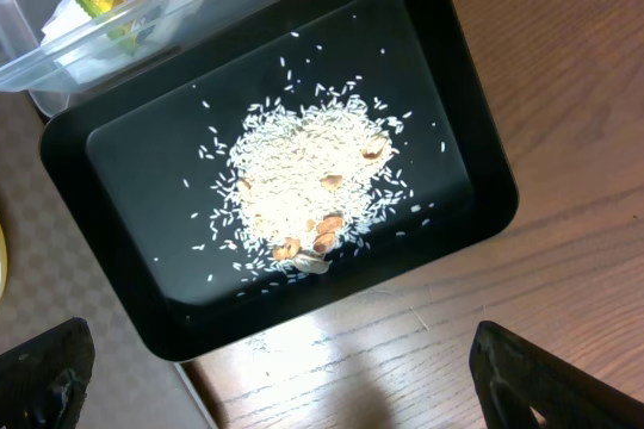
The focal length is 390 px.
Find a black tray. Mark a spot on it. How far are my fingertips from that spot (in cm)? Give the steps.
Where the fingertips would meet: at (275, 354), depth ≈ 9.5 cm
Black tray: at (122, 142), depth ≈ 28.3 cm
Ahead = object depth − fingertip depth = 28.3 − 9.5 = 18.8 cm
Right of the fingertips ≈ -11.3 cm
Down from the fingertips ≈ -8.6 cm
Total distance = √(ahead² + right² + down²) = √(18.8² + (-11.3)² + (-8.6)²) = 23.6 cm
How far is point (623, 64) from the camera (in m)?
0.26
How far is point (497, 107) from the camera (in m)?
0.27
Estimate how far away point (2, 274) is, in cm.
29.6
